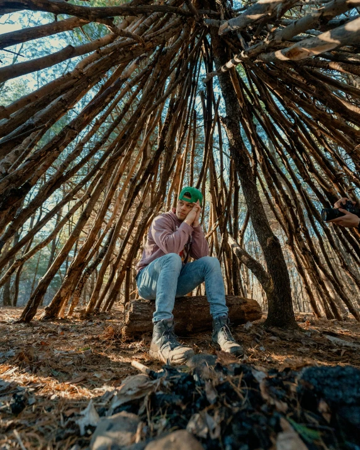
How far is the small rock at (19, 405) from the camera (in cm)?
93.3
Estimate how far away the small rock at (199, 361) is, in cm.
128.7
